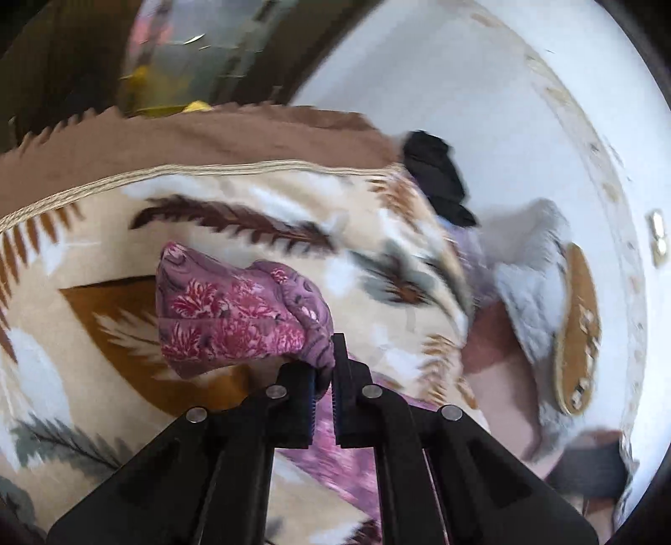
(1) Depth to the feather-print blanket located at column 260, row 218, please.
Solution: Approximately 0.249 meters.
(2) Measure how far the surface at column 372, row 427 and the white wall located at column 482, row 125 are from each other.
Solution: Approximately 0.761 meters.
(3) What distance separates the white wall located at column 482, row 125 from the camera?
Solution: Approximately 0.517 meters.
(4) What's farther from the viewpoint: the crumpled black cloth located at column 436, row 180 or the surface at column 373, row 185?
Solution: The crumpled black cloth located at column 436, row 180.
